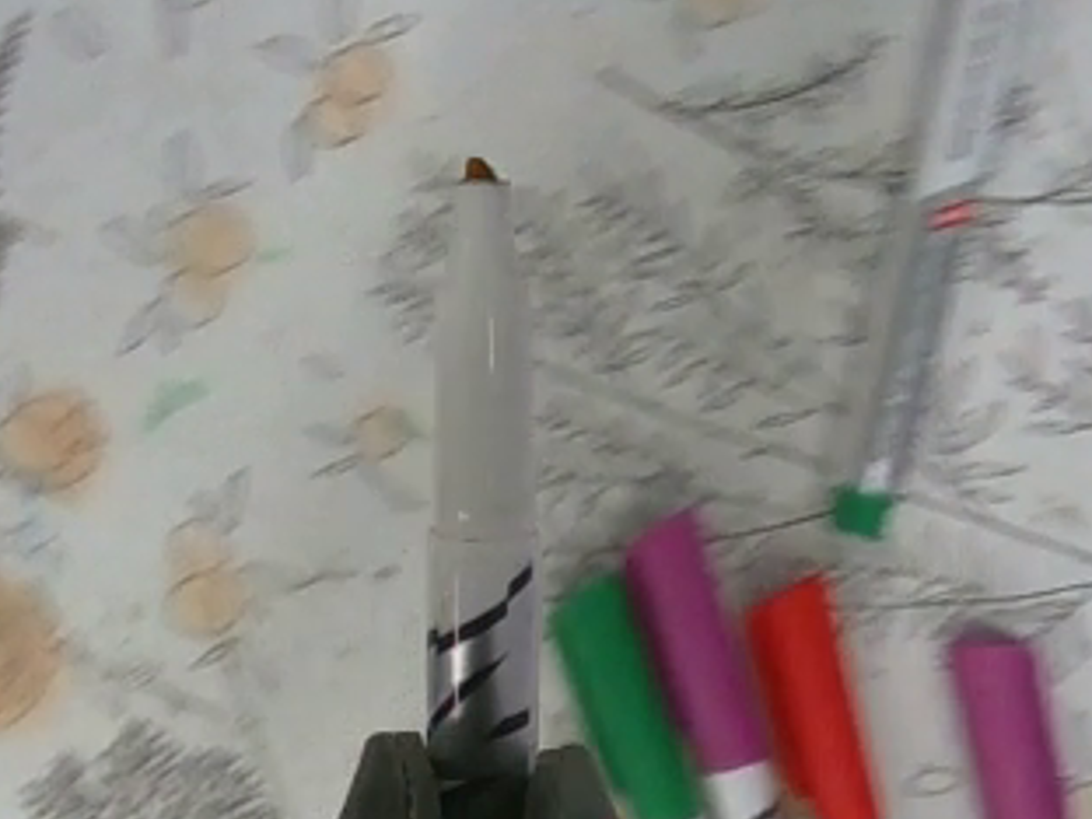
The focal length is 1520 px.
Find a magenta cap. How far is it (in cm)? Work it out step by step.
Position in the image: (677, 596)
Opposite edges: (655, 526), (731, 766)
Size in pixels = √((731 − 655)² + (766 − 526)²) = 252 px
Physical size ≈ 4.0 cm
Depth = focal length × physical size / size in pixels = 1520 × 4.0 / 252 = 24.1 cm
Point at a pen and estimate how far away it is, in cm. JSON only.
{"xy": [995, 673], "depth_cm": 23.5}
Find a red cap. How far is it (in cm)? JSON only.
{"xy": [789, 628], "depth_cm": 23.8}
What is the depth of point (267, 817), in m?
0.263
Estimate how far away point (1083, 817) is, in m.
0.246
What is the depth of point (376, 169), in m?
0.248
